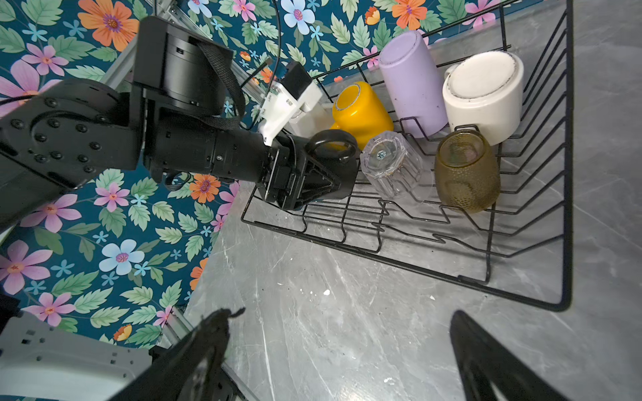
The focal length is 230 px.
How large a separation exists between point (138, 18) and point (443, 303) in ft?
3.159

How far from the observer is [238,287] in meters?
0.545

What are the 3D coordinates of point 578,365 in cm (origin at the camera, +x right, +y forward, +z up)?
(22.3, 20.6, -14.9)

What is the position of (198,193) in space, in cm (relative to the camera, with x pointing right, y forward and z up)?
(-45.9, 74.6, 0.0)

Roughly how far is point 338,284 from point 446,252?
0.591ft

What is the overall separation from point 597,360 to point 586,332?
0.021 m

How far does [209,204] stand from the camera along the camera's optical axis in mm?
772

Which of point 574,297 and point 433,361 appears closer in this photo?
point 574,297

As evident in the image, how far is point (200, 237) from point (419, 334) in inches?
28.70

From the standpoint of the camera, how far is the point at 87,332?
0.559 meters

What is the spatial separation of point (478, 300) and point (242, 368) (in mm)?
438

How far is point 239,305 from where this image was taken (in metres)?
0.516

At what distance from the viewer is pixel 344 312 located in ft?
1.185

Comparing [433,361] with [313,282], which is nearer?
[433,361]

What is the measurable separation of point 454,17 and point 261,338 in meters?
0.721

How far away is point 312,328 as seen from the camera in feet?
1.254

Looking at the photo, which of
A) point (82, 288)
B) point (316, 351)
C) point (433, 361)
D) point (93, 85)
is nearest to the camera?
point (93, 85)

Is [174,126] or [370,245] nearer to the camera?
[174,126]

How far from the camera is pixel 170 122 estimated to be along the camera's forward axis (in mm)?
210

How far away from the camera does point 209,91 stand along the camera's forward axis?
0.207 metres

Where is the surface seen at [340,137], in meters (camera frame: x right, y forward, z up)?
(0.005, 0.268, 0.063)

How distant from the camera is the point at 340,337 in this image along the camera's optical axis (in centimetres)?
34.8

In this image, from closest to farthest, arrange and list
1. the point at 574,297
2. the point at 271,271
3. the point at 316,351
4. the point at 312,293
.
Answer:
the point at 574,297, the point at 316,351, the point at 312,293, the point at 271,271
